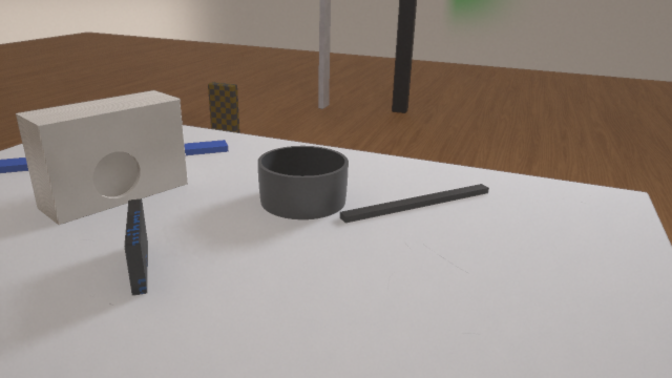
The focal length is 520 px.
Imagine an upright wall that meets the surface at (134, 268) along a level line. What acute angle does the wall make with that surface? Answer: 0°
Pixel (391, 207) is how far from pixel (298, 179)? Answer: 6.9 centimeters
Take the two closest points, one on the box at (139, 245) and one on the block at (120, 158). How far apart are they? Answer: 5.7 centimeters
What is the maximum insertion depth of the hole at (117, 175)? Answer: 0.4 centimeters
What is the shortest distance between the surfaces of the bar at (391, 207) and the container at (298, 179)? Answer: 0.6 centimeters
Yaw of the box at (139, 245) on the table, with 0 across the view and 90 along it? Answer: 72°
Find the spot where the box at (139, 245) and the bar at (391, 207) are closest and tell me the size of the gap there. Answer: 12.2 centimeters
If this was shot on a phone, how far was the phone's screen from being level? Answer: 66°
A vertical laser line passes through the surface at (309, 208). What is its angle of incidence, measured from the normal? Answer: 87°
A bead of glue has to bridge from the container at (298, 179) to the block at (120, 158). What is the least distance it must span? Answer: 6.1 centimeters
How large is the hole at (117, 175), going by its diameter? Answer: 3.3 centimeters
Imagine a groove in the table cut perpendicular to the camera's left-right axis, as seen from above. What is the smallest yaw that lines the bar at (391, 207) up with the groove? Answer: 63°
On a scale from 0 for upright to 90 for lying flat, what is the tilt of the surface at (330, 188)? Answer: 1°
